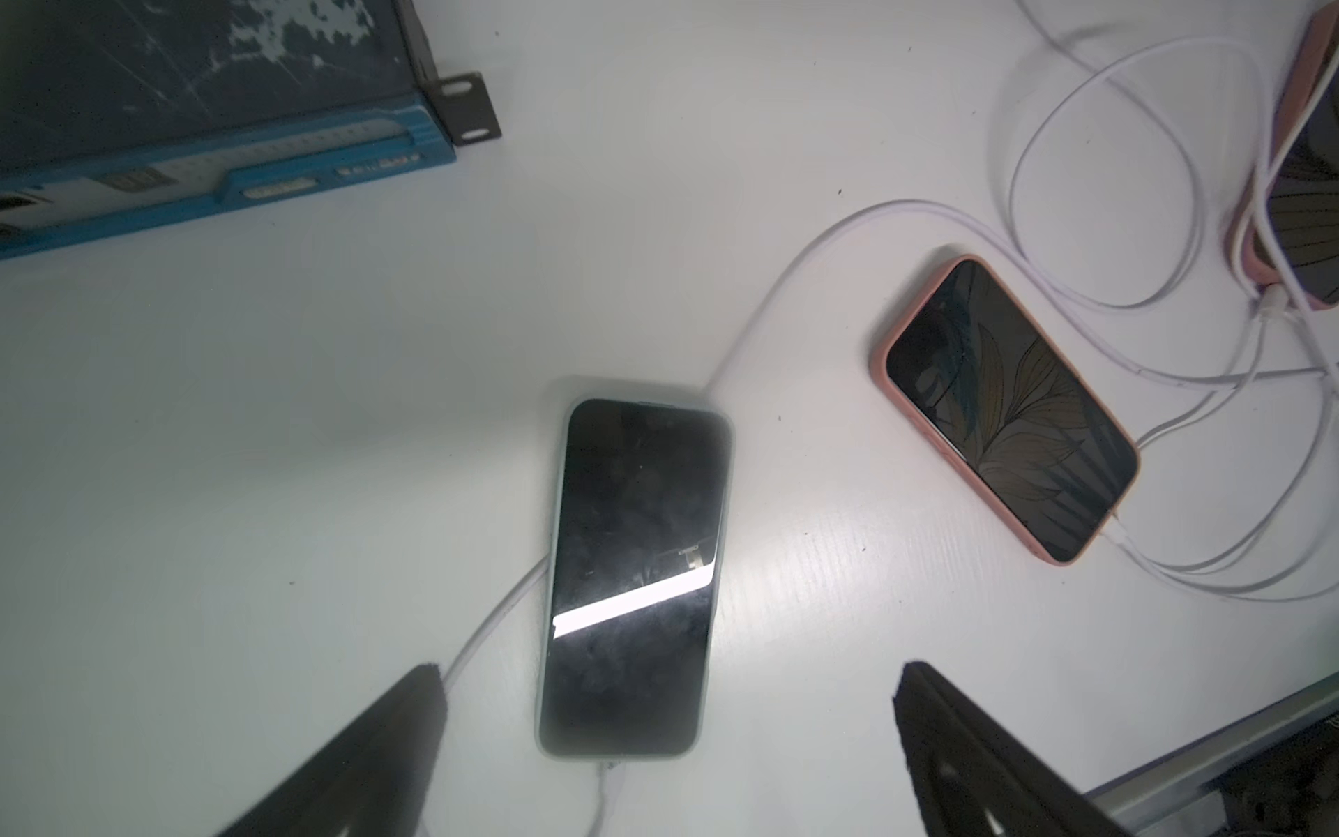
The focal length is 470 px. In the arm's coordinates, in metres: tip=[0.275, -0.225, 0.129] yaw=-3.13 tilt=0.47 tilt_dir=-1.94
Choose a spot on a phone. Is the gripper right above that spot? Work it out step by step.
Phone: at (969, 370)
Spot straight below the gripper: (622, 531)
Gap right in the image ≈ 0.167 m
Gap up in the image ≈ 0.064 m
Image right, in the arm's axes = (cos(yaw), sin(yaw)) = (cos(-3.13), sin(-3.13)) = (-1.000, -0.012)
Image up, in the arm's axes = (-sin(yaw), cos(yaw)) = (0.012, -1.000)
Move = gap right × image right + gap up × image up = 0.167 × (-1.000, -0.012) + 0.064 × (0.012, -1.000) = (-0.166, -0.066) m
Target = tip + move = (0.275, -0.225) + (-0.166, -0.066) = (0.109, -0.291) m
Distance to move = √((-0.166)² + (-0.066)²) = 0.179 m
Lined up (within 0.02 m)? 0.179 ≥ 0.02, so no
